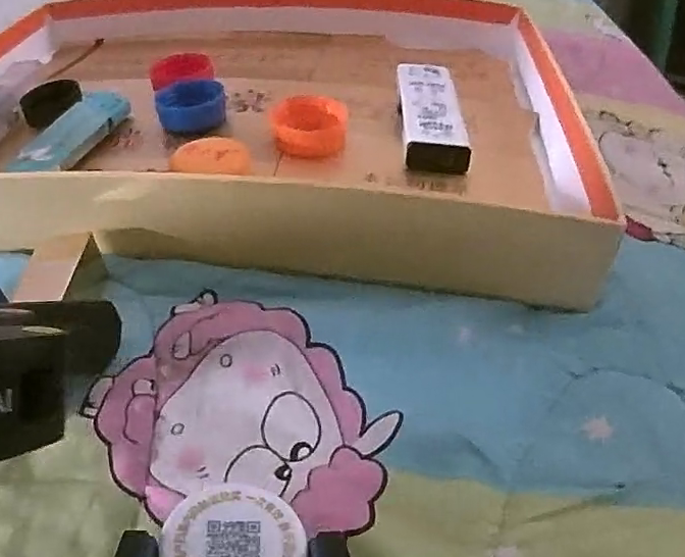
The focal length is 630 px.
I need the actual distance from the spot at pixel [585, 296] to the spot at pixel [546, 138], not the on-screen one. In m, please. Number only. 0.105
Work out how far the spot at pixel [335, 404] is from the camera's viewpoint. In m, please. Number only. 0.153
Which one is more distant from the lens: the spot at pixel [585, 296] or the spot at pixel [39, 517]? spot at pixel [585, 296]
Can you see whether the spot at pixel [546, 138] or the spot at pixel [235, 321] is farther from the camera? spot at pixel [546, 138]
